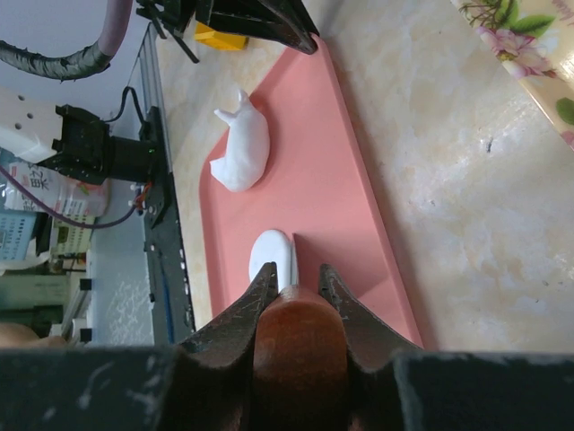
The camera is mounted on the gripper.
**Question:** Which one is closer to the lens, the point at (x=37, y=172) or the point at (x=352, y=343), in this image?
1) the point at (x=352, y=343)
2) the point at (x=37, y=172)
**Answer:** 1

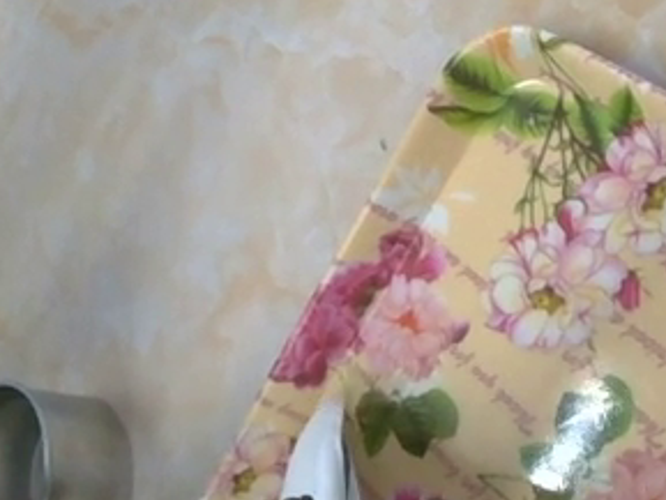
**Question:** Which one is closer to the lens, the point at (x=653, y=12) or the point at (x=217, y=70), in this image?
1) the point at (x=217, y=70)
2) the point at (x=653, y=12)
**Answer:** 2

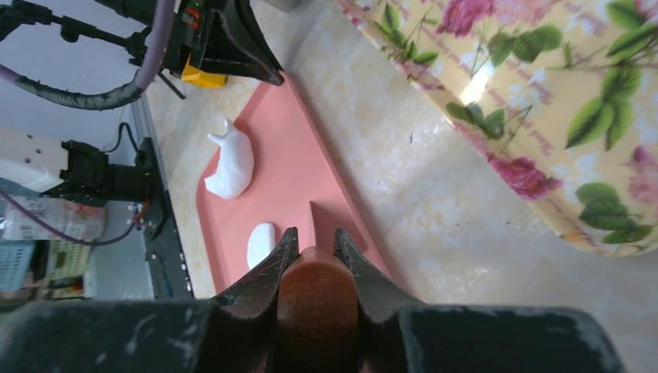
**Question:** Which one is closer to the lens, the point at (x=568, y=30) or the point at (x=264, y=135), in this image?
1) the point at (x=264, y=135)
2) the point at (x=568, y=30)
**Answer:** 2

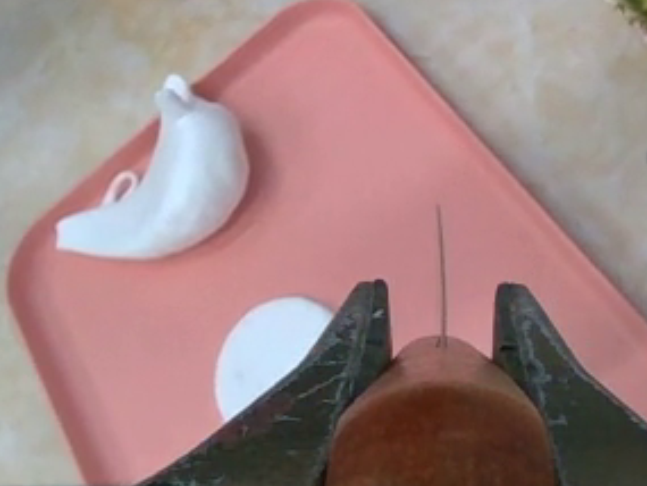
**Question:** Which one is closer to the lens, the point at (x=486, y=55) or the point at (x=60, y=205), in this image?
1) the point at (x=486, y=55)
2) the point at (x=60, y=205)
**Answer:** 1

